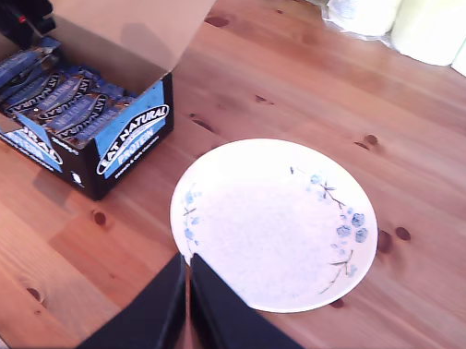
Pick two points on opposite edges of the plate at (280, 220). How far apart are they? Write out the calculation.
Actual span ~ 19.2 cm
Opposite edges: (191, 165), (360, 280)
Span in the image = sqrt((360 - 191)**2 + (280 - 165)**2) = 204 px
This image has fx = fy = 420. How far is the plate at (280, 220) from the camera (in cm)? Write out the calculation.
Depth = focal length * actual span / span in the image = 420 * 19.2 / 204 = 39.5 cm
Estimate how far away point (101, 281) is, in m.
0.404
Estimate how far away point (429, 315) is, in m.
0.377
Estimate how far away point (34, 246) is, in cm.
42.8
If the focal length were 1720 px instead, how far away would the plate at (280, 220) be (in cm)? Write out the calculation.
Depth = focal length * actual span / span in the image = 1720 * 19.2 / 204 = 161.9 cm
